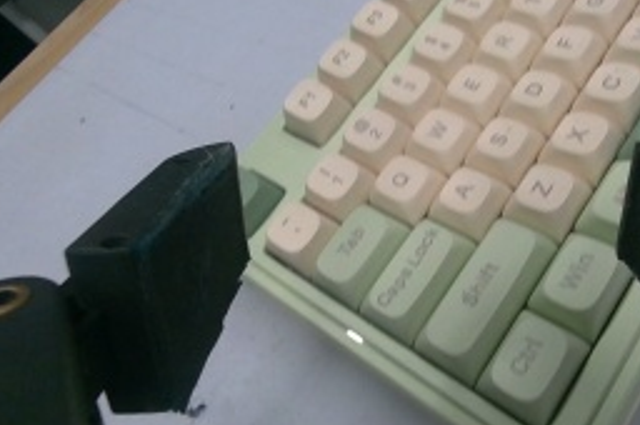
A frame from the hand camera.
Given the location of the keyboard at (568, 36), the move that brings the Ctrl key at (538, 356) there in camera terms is 2 cm to the right, 8 cm up and 4 cm forward.
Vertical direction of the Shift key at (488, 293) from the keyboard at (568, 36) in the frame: down
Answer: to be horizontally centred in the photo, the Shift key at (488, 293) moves left.
